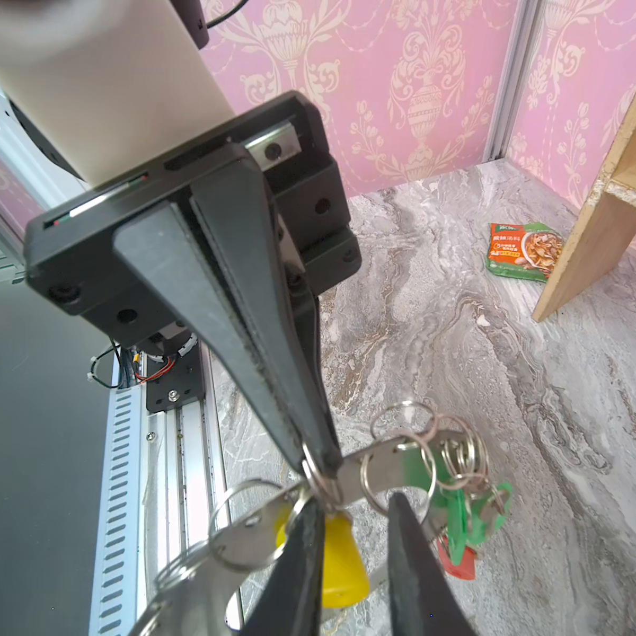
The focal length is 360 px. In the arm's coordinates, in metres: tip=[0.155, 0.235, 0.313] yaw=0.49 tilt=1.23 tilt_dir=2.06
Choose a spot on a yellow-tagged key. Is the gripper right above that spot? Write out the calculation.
Yellow-tagged key: pixel (349, 564)
Going straight down, the gripper lands at: (350, 532)
Offset right in the image ≈ -0.001 m
Offset up in the image ≈ -0.006 m
Image right, in the arm's axes = (cos(yaw), sin(yaw)) = (cos(0.49), sin(0.49)) = (0.882, 0.471)
Image up, in the arm's axes = (-sin(yaw), cos(yaw)) = (-0.471, 0.882)
Move = offset right * image right + offset up * image up = -0.001 * (0.882, 0.471) + (-0.006) * (-0.471, 0.882) = (0.002, -0.006) m
Goal = tip + move = (0.155, 0.235) + (0.002, -0.006) = (0.157, 0.229) m
Length of the move = sqrt(0.002^2 + (-0.006)^2) = 0.006 m
Lined up (within 0.02 m)? 0.006 < 0.02, so yes
